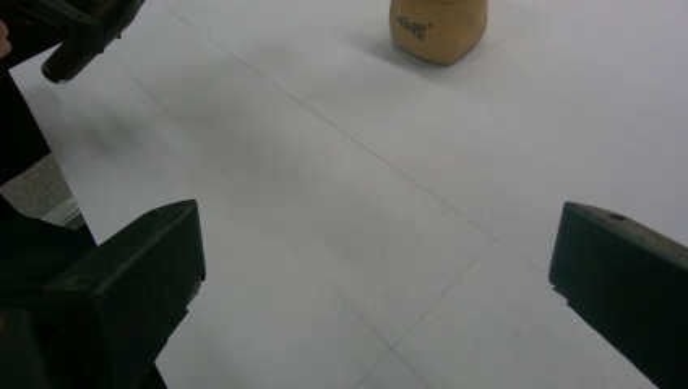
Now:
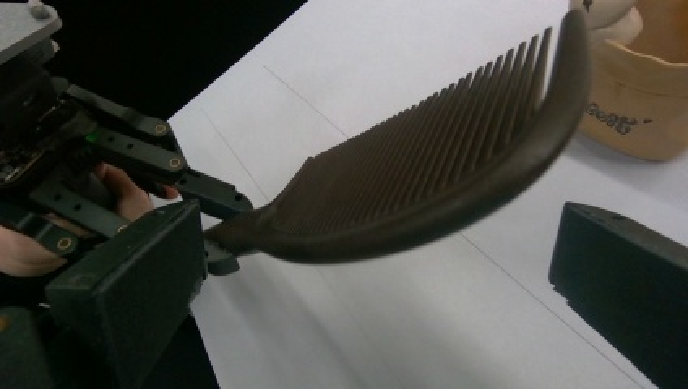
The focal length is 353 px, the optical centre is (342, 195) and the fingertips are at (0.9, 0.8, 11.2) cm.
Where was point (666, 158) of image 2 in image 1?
[450, 61]
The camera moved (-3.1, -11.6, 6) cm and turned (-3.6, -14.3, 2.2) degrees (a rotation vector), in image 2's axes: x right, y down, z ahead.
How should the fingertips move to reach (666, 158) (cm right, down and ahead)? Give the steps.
In image 1: (450, 61)
Lens distortion: small
Corrected for the turn = (450, 61) rotated by (3.6, 14.3, -2.2) degrees = (555, 10)
Disparity in y = 10 - 158 = -148 px
Pixels from centre = 10 - 195 = -185 px
Depth = (focal length * move down - pixels from centre * move ahead) / disparity = (353 * (-11.6) - (-185) * 6) / (-148) = (-4094.8 - (-1110)) / (-148) = -2984.8 / (-148) = 20.2 cm
Right of the camera: about 18.7 cm
Down from the camera: about -2.1 cm
From the fingertips = (right, down, depth) - fingertips = (18.7, -2.1, 20.2) - (0.9, 0.8, 11.2) = (17.8, -2.9, 9.0) cm
Between the fingers? no
